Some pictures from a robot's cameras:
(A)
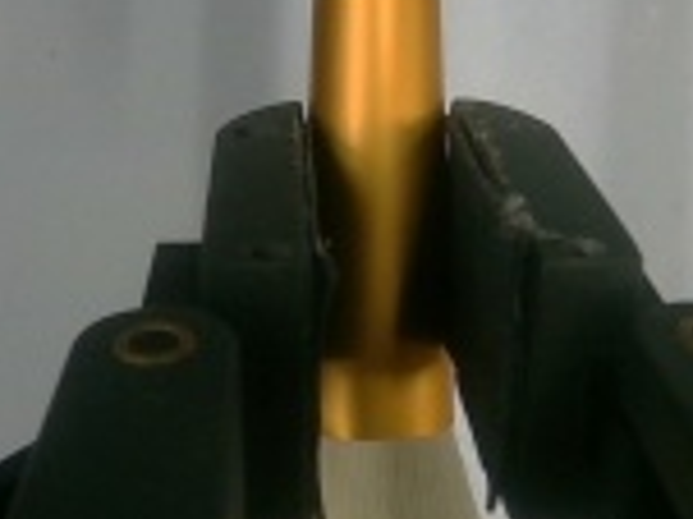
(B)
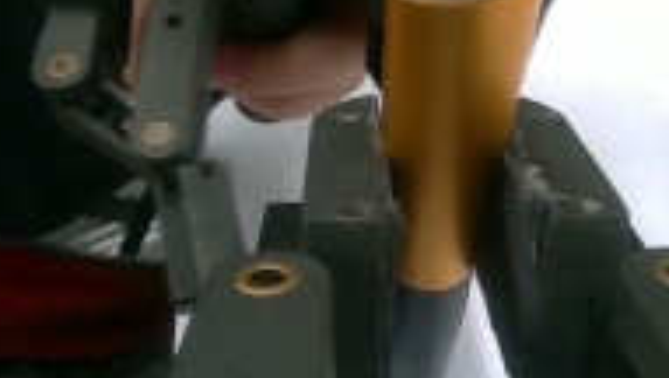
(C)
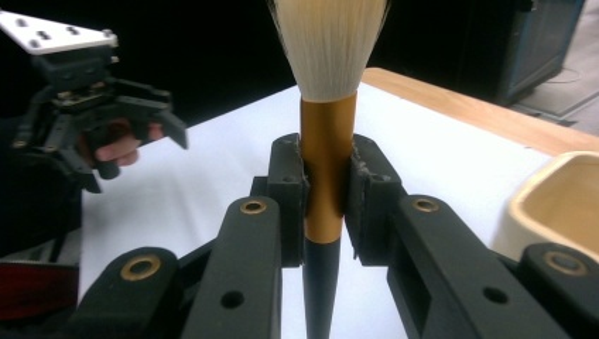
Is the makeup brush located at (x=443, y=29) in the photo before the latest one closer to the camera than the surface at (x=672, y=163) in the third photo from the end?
yes
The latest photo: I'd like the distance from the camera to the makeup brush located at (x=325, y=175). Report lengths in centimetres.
9.7 cm
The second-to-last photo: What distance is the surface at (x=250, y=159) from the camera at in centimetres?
35.4 cm
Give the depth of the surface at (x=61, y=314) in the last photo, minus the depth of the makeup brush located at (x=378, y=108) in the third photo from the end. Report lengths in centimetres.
26.0 cm
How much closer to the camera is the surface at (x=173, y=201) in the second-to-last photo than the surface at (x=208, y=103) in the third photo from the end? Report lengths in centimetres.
5.0 cm
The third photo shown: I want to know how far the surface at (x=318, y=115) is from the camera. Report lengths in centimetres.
8.9 cm
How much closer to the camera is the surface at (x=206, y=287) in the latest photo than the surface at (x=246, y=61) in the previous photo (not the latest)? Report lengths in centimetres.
16.6 cm
